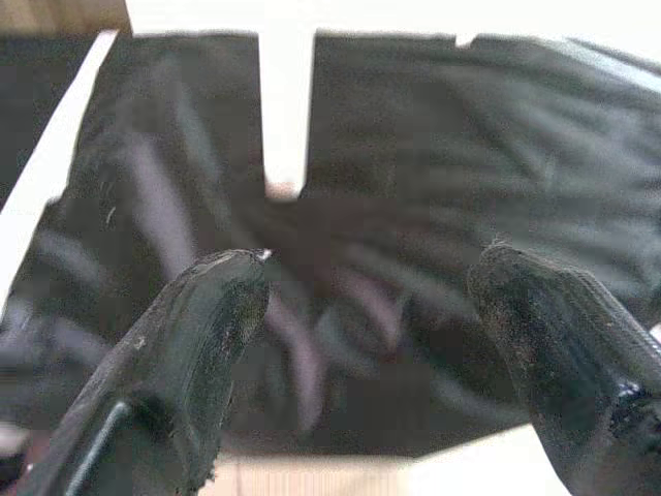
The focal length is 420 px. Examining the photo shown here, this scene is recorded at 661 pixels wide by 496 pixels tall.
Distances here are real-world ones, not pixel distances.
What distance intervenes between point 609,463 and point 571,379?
0.039ft

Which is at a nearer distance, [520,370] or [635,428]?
[635,428]

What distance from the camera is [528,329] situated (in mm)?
77

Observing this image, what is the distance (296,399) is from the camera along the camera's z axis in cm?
22.6

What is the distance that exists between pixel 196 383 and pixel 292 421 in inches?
6.99

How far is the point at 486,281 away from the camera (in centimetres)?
9.5

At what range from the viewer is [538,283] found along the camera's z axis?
3.02 inches

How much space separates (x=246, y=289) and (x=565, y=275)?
5.9 centimetres

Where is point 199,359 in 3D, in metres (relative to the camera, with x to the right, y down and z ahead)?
(-0.021, 0.017, 0.065)

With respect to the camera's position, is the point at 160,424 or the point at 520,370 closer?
the point at 160,424

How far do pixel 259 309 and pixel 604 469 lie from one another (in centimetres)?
6.8

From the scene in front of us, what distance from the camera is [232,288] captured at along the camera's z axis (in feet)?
0.256

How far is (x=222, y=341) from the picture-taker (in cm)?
7.2

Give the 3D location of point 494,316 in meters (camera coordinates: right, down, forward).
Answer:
(0.035, 0.015, 0.091)

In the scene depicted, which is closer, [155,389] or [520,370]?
[155,389]

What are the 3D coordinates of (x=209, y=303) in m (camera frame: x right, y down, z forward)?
(-0.021, 0.010, 0.071)

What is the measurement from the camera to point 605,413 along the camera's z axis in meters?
0.060

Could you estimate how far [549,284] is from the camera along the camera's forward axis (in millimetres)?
75

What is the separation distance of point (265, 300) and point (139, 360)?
0.131ft

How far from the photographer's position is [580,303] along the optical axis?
69 millimetres
